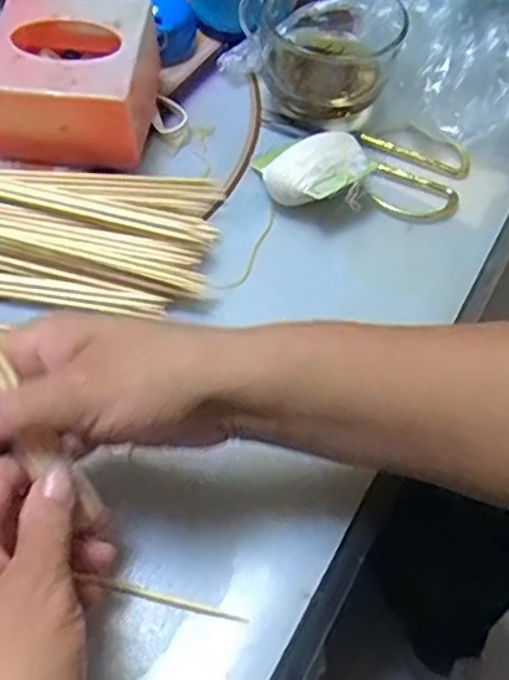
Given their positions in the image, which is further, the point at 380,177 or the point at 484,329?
the point at 380,177

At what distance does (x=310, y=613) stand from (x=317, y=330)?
15.5 cm

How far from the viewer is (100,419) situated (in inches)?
11.74

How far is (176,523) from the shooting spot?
15.94 inches

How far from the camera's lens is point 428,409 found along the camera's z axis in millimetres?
320

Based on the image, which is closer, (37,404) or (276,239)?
(37,404)

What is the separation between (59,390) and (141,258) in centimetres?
17.9

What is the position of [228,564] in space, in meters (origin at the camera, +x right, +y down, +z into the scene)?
(-0.015, 0.117, 0.399)

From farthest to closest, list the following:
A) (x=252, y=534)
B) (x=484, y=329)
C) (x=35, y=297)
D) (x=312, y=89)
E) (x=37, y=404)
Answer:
1. (x=312, y=89)
2. (x=35, y=297)
3. (x=252, y=534)
4. (x=484, y=329)
5. (x=37, y=404)

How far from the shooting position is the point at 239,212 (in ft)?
1.708

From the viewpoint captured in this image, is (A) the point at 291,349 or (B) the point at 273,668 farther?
(B) the point at 273,668

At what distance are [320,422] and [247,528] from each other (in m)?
0.109

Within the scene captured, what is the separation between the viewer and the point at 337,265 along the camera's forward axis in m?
0.513

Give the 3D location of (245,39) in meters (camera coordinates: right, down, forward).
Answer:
(-0.007, -0.255, 0.591)

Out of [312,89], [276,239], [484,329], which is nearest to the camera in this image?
[484,329]

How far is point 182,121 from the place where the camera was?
556mm

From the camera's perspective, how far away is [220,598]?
0.388m

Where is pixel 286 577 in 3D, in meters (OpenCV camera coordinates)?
(0.016, 0.122, 0.397)

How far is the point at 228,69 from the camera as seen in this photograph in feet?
1.963

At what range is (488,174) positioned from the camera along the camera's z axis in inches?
21.95

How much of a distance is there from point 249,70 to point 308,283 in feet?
0.709

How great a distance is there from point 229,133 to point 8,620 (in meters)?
0.402

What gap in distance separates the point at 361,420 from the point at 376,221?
239mm
